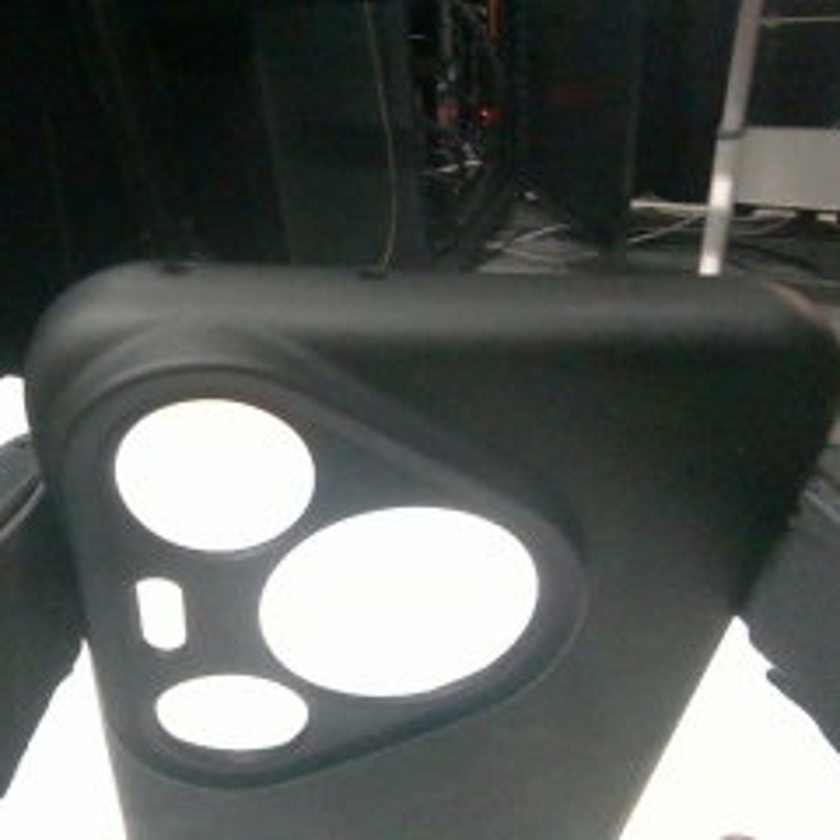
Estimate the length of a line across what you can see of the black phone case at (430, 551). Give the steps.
True size ≈ 7.2 cm
Edge pixels: (75, 551), (764, 551)
Size in the image = 764 − 75 = 689 px
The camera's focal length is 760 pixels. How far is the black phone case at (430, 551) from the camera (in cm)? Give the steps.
Distance from the camera = focal length × true size / size in the image = 760 × 7.2 / 689 = 7.9 cm
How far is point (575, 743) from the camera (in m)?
0.093
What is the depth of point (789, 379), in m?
0.072
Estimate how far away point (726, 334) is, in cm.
7.0
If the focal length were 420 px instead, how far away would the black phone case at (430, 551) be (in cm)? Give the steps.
Distance from the camera = focal length × true size / size in the image = 420 × 7.2 / 689 = 4.4 cm
